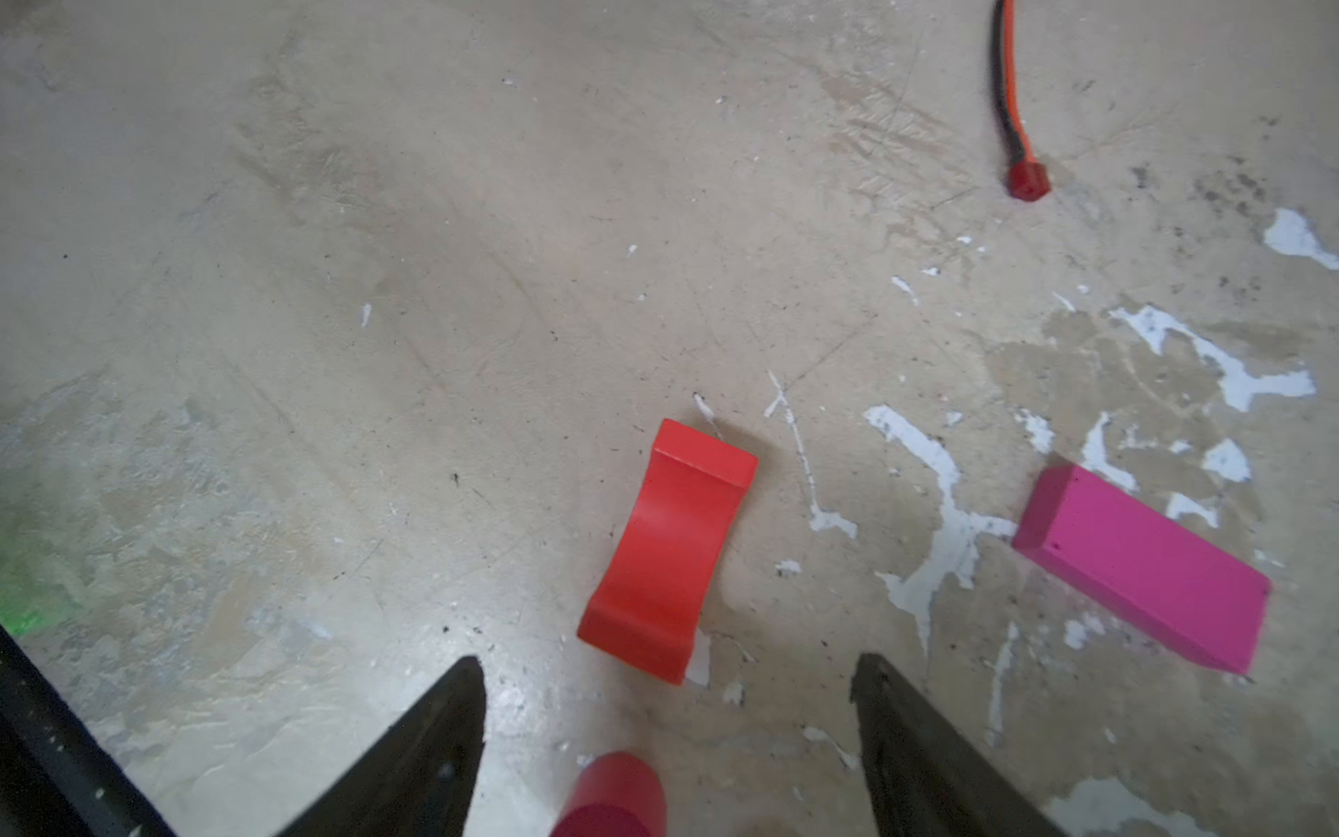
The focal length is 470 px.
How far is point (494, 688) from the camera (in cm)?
14.6
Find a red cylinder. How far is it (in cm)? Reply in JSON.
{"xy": [612, 794], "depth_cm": 12.0}
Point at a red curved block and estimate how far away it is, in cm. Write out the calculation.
Position in the image: (670, 552)
Edges: (623, 532), (715, 569)
Size in the image = √((715 - 623)² + (569 - 532)²) = 99 px
True size ≈ 3.0 cm
Depth = focal length · true size / size in the image = 470 · 3.0 / 99 = 14.2 cm
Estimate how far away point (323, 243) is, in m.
0.187
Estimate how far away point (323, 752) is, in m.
0.142
